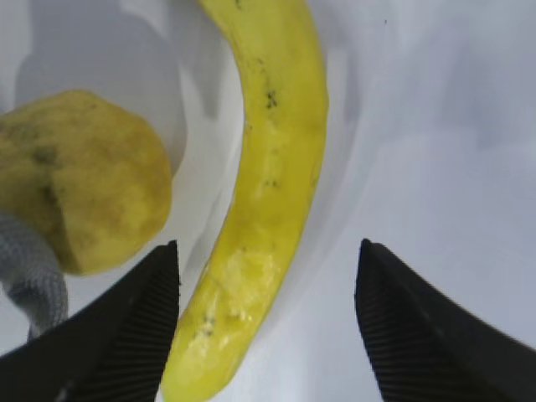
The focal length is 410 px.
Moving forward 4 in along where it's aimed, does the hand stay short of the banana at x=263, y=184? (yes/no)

no

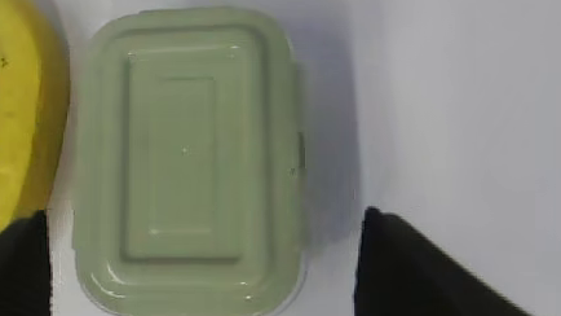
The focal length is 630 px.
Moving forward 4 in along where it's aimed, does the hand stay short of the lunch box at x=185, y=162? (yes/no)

yes

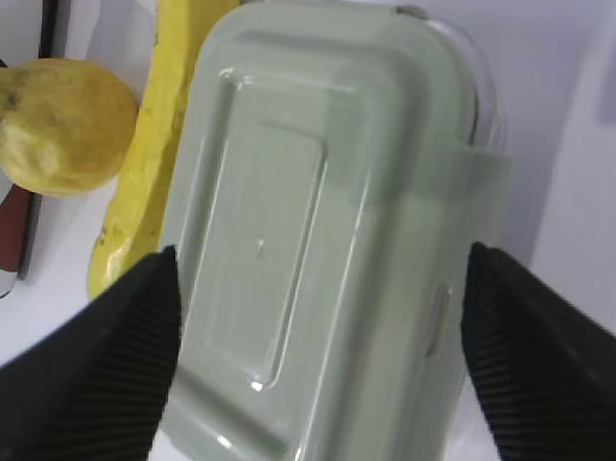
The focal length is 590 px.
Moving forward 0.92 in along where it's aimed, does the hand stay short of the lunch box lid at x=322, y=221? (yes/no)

yes

